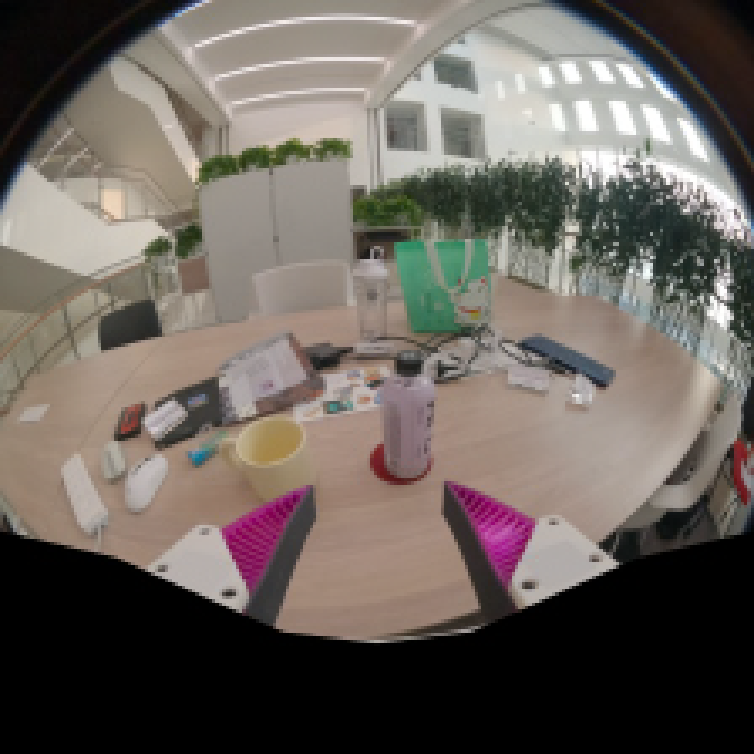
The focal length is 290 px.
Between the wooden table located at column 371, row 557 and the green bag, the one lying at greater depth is the green bag.
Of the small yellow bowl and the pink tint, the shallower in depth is the pink tint.
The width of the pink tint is 5 centimetres.
